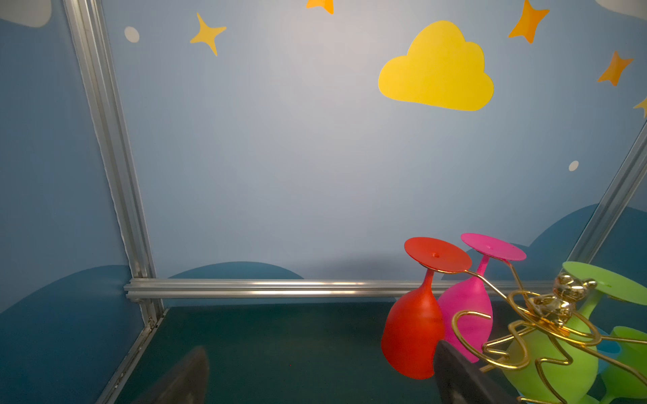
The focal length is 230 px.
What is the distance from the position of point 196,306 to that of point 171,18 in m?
0.528

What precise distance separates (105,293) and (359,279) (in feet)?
1.783

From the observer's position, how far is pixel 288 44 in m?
0.393

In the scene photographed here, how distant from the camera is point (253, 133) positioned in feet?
1.440

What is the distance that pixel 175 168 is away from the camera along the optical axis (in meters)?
0.445

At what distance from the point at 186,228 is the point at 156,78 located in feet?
0.865

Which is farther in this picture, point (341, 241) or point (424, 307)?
point (341, 241)

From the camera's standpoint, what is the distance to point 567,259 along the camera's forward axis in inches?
27.20

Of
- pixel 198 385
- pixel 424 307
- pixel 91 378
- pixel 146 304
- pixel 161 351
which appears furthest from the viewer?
pixel 146 304

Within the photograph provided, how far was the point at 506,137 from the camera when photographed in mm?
514

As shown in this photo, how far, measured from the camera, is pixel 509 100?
482 millimetres

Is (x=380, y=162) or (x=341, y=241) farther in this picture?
(x=341, y=241)

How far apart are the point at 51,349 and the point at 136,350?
152mm

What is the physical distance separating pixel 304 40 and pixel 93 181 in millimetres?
433

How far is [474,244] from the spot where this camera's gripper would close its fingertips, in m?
0.304

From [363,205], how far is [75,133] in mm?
530

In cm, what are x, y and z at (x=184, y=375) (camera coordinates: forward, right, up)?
(7.7, -4.5, -4.7)

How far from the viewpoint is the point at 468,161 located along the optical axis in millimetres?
525

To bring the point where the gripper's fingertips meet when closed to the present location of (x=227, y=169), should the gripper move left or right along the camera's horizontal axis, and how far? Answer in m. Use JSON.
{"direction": "left", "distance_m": 0.183}

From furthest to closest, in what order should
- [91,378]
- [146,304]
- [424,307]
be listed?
[146,304]
[91,378]
[424,307]

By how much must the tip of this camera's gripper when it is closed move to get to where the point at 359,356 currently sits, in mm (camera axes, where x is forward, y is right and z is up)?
(393, 88, -212)

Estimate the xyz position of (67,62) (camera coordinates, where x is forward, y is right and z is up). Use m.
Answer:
(0.345, -0.378, 0.231)

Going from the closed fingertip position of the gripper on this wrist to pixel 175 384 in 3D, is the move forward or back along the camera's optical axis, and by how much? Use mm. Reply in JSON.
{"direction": "back", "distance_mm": 21}

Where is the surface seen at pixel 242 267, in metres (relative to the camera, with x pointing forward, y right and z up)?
(0.549, -0.184, -0.097)

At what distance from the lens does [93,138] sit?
1.271ft

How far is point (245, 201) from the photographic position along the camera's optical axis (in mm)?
488

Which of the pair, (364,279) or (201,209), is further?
(364,279)
